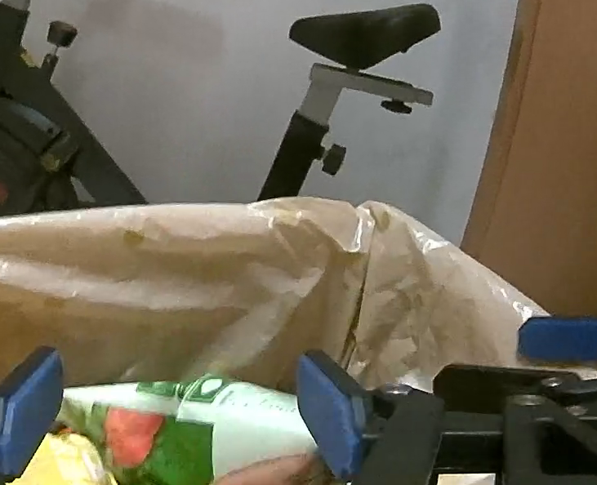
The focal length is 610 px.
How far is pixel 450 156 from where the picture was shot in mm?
1224

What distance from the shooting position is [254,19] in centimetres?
120.8

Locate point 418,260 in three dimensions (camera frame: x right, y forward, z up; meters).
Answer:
(0.064, 0.319, -0.010)

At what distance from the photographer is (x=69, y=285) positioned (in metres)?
0.271

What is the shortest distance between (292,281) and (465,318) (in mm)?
96

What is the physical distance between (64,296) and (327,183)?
105.1 centimetres

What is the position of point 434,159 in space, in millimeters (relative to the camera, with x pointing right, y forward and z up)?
(284, 1235, 166)

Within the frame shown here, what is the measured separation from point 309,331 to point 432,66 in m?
0.966

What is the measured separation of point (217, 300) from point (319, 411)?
0.653ft

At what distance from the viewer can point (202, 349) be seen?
32.2 centimetres

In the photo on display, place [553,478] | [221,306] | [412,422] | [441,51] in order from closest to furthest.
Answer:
[553,478] < [412,422] < [221,306] < [441,51]

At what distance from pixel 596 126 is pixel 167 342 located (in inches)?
20.80

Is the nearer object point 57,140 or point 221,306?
point 221,306

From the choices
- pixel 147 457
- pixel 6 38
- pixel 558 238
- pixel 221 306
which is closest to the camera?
pixel 147 457

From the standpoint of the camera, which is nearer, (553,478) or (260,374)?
(553,478)

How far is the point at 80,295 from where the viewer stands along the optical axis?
0.902 feet

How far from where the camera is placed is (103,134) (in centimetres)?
134.5

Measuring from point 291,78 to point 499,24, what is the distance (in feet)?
1.461

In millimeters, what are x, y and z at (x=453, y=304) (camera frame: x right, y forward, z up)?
(78, 300, -31)

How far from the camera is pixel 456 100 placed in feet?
3.898

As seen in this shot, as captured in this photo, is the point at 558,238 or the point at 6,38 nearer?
the point at 558,238

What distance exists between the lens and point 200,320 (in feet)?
1.034

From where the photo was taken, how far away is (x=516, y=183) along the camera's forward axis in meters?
0.659
